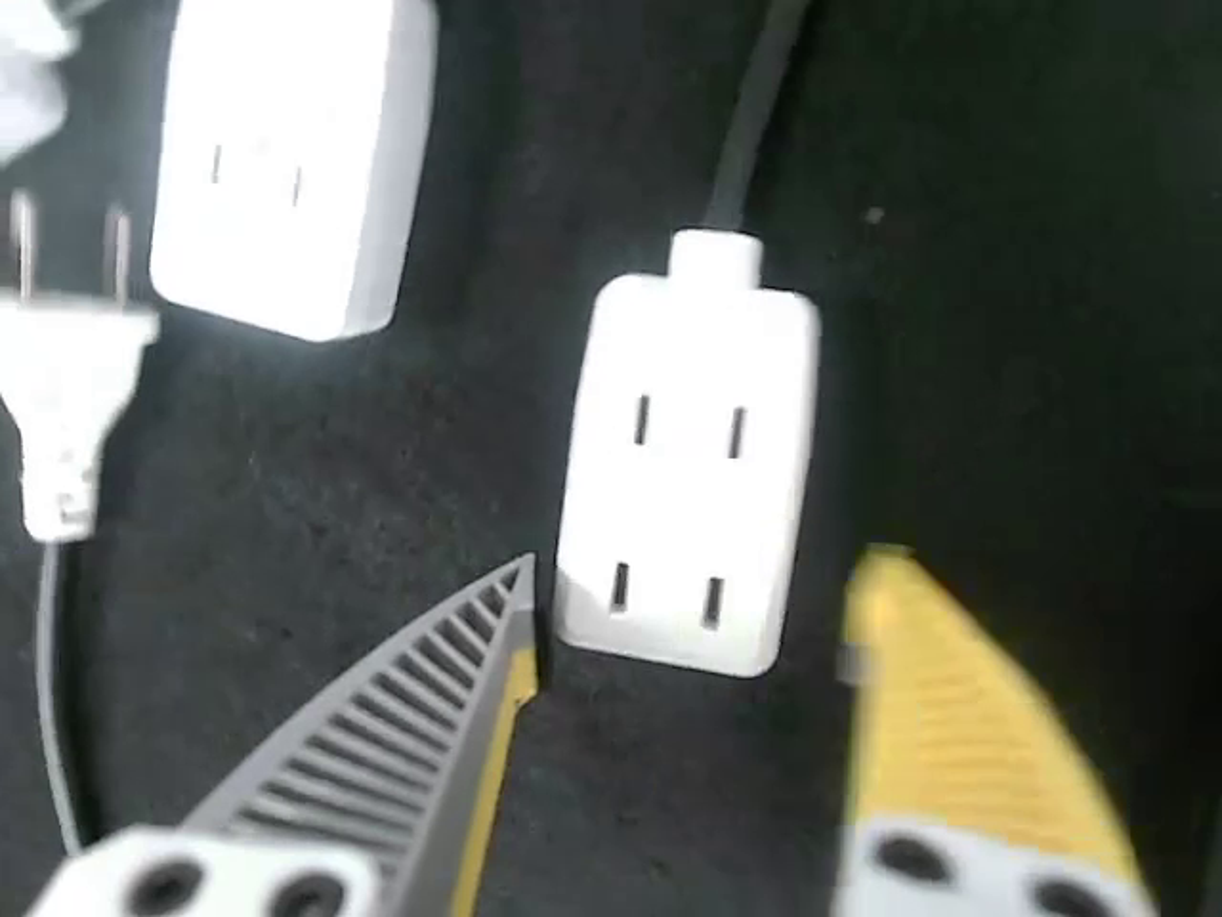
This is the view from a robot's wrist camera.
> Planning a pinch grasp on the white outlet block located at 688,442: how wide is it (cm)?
About 3.1 centimeters, judging by the image.
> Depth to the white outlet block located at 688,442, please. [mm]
Depth: 113 millimeters.
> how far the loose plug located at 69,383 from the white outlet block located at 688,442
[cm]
Looks like 9.5 centimeters.
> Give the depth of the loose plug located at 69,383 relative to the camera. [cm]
It's about 13.3 centimeters away.
